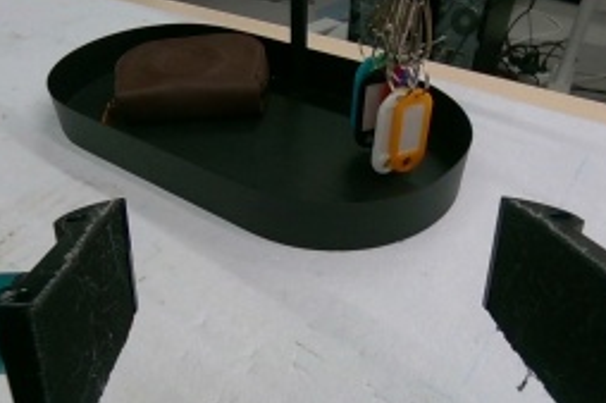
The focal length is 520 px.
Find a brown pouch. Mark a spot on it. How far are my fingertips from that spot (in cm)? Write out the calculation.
Where the fingertips would meet: at (310, 289), depth ≈ 11.2 cm
Brown pouch: at (187, 77), depth ≈ 35.1 cm
Ahead = object depth − fingertip depth = 35.1 − 11.2 = 23.9 cm
Right of the fingertips ≈ -6.4 cm
Down from the fingertips ≈ -13.0 cm
Straight-line distance = √(ahead² + right² + down²) = √(23.9² + (-6.4)² + (-13.0)²) = 27.9 cm
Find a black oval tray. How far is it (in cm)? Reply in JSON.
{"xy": [275, 170], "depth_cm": 31.3}
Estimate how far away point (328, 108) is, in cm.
36.5
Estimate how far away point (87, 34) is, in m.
0.50
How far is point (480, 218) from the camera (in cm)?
27.5
